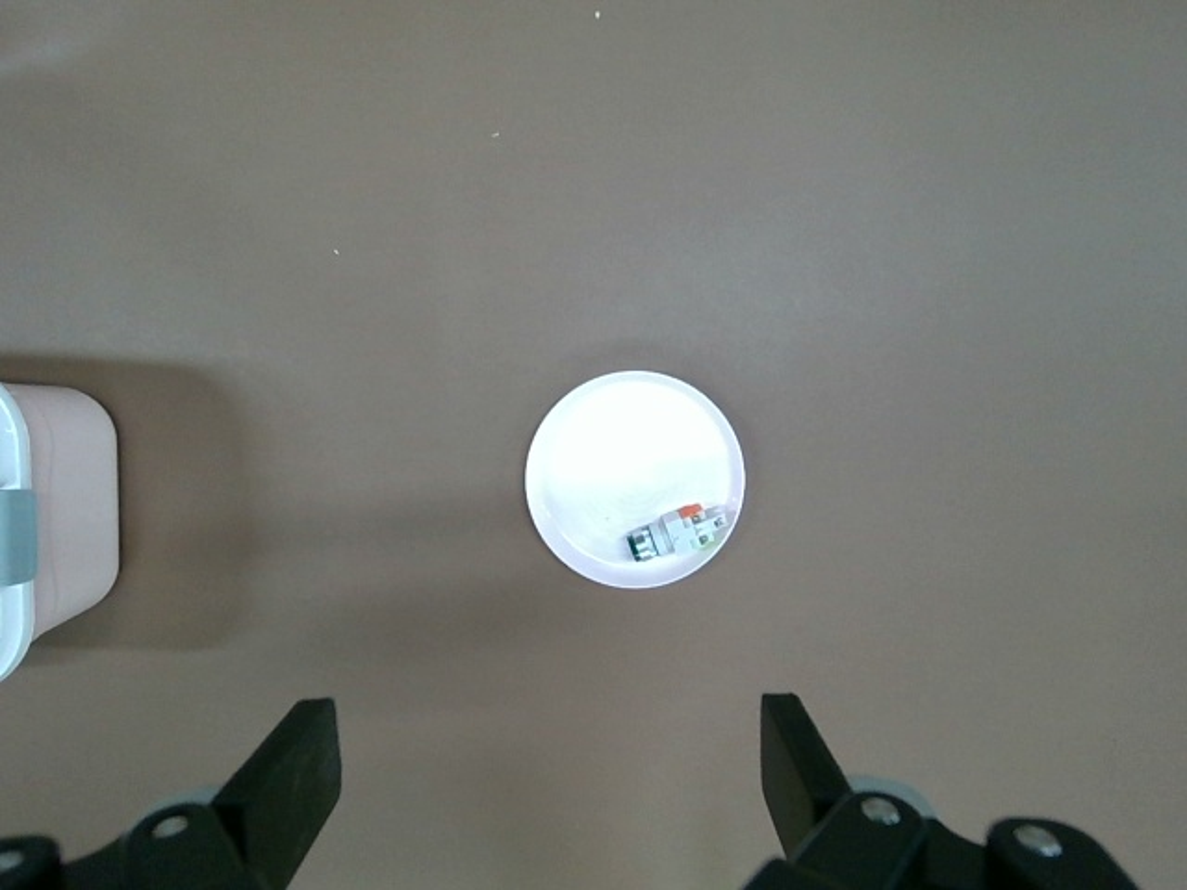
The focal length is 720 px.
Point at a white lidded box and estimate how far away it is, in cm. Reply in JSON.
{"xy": [47, 521], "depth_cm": 52.3}
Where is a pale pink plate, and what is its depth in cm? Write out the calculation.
Pixel: (594, 483)
Endpoints: (525, 480), (744, 480)
Size in pixels = 744 - 525 = 219 px
Actual size ≈ 18.6 cm
Distance = focal length · actual size / size in pixels = 720 · 18.6 / 219 = 61.2 cm
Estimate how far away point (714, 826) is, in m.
0.651
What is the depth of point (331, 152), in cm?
60.6
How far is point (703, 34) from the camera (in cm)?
59.0
